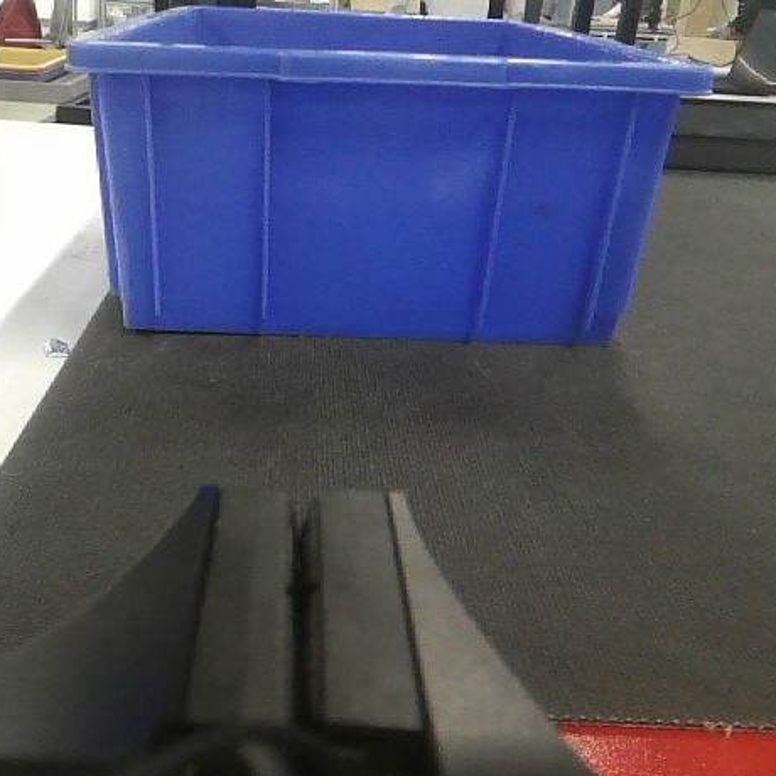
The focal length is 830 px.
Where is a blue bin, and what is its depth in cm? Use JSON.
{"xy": [319, 172], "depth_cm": 47.1}
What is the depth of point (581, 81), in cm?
44.5
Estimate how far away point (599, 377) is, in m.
0.488
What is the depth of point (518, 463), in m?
0.400
